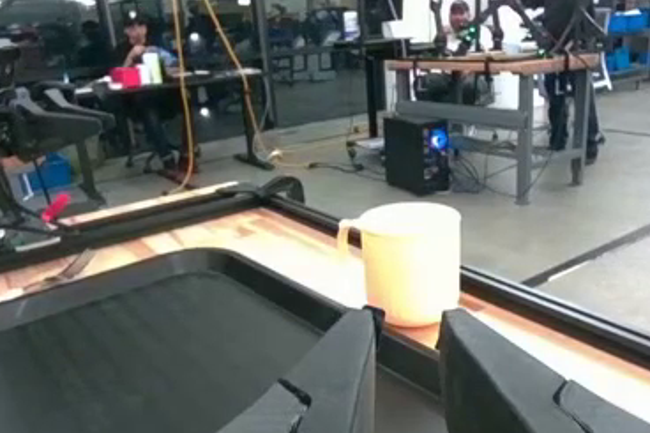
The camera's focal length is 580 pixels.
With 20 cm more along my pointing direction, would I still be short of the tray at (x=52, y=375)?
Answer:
Yes.
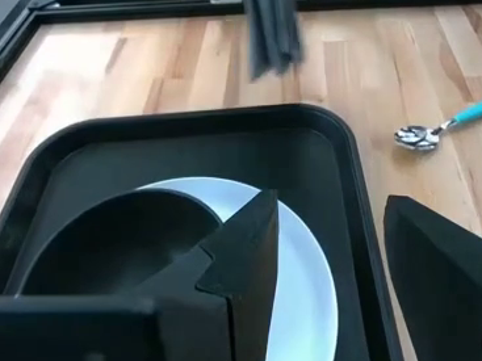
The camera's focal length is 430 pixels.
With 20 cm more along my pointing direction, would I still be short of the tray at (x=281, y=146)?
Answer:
Yes.
